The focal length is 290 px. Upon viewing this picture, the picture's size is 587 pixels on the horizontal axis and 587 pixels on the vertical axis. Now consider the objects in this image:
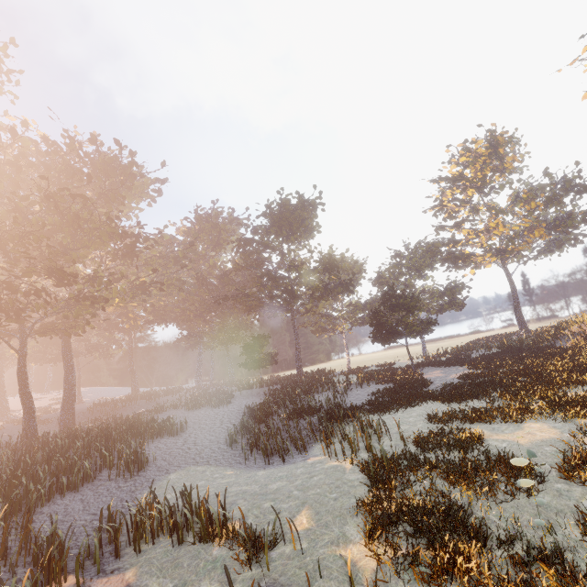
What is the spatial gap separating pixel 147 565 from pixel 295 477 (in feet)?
18.4

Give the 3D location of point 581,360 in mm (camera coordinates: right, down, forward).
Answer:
(19594, 4594, 20000)

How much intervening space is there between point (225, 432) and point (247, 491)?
12.2 meters

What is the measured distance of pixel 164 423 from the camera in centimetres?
2481

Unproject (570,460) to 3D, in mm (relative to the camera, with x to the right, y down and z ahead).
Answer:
(8648, 5217, 9148)

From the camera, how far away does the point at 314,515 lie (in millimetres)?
8891

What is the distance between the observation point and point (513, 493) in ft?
26.2

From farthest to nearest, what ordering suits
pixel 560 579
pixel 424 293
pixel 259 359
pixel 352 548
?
pixel 424 293 > pixel 259 359 > pixel 352 548 > pixel 560 579

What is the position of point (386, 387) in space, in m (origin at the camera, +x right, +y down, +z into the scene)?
(7.55, 7.62, 23.80)

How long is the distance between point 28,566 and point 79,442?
1245cm

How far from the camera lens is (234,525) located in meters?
8.41

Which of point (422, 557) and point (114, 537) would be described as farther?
point (114, 537)

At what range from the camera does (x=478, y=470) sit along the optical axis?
9344 millimetres

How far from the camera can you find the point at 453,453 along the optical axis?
11.1 meters

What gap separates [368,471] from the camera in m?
9.98

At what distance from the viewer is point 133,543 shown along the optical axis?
880cm

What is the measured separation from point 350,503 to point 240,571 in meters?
3.67

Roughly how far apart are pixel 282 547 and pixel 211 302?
47.0 meters

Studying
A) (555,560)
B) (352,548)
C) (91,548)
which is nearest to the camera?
(555,560)

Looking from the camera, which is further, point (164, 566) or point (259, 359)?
point (259, 359)

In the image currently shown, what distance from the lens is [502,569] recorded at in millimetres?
5727

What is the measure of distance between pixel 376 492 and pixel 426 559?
2883 millimetres

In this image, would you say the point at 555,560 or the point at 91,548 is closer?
the point at 555,560
